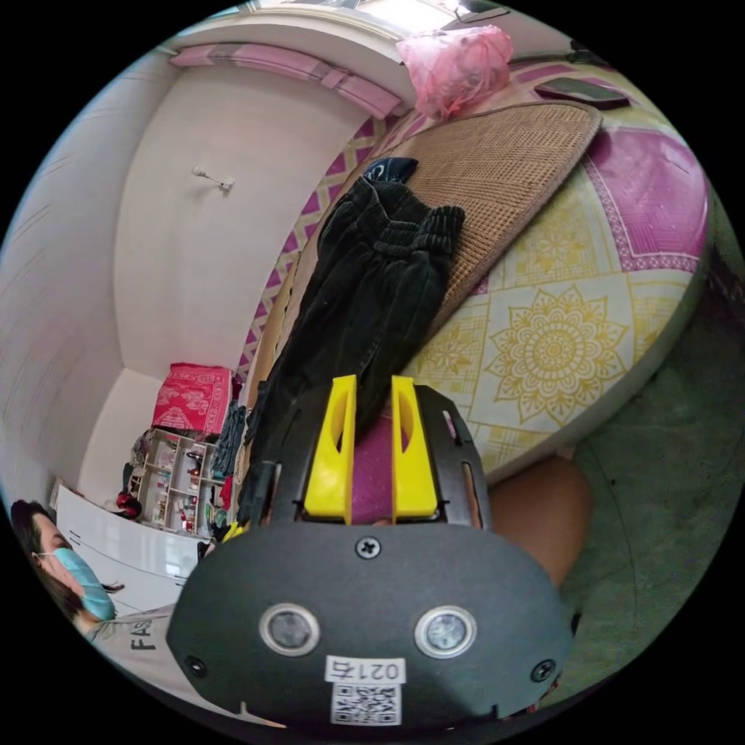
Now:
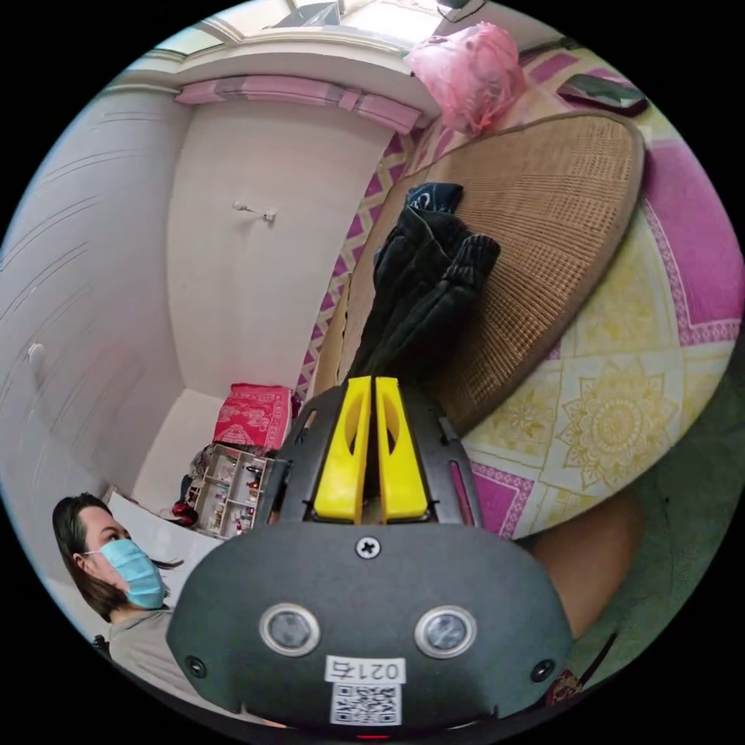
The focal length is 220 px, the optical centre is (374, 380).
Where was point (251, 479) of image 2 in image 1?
[192, 466]
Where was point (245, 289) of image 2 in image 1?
[191, 261]
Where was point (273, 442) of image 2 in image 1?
[213, 426]
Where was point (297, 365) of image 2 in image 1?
[239, 345]
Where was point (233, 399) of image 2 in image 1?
[173, 380]
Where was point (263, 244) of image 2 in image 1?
[215, 213]
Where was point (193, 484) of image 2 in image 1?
[134, 473]
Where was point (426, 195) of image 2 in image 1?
[380, 167]
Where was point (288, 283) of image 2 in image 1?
[235, 257]
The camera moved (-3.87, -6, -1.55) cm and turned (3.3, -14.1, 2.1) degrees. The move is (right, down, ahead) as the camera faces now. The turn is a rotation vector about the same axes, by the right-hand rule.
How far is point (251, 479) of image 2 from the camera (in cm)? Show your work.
Same point in image 1: (192, 466)
Lens distortion: too large to triangulate
Depth by eye ≈ 320.5 cm
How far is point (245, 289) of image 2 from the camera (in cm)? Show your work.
Same point in image 1: (191, 261)
Lens distortion: too large to triangulate
Depth by eye ≈ 254.3 cm
